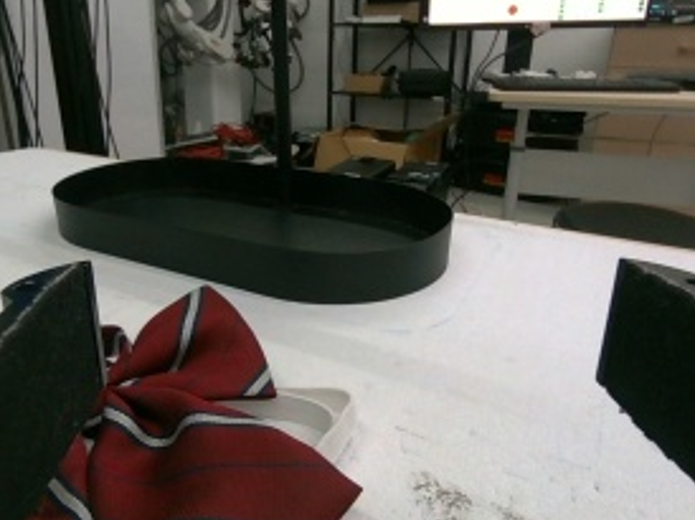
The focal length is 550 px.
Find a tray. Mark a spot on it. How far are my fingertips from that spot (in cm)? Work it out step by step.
Where the fingertips would meet: at (334, 305), depth ≈ 11.2 cm
Tray: at (300, 234), depth ≈ 39.1 cm
Forward = object depth - fingertip depth = 39.1 - 11.2 = 27.9 cm
Right of the fingertips ≈ -0.1 cm
Down from the fingertips ≈ -3.0 cm
Straight-line distance = √(forward² + right² + down²) = √(27.9² + (-0.1)² + (-3.0)²) = 28.1 cm
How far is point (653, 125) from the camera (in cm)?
193.4
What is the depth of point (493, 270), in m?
0.338
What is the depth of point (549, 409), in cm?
21.1
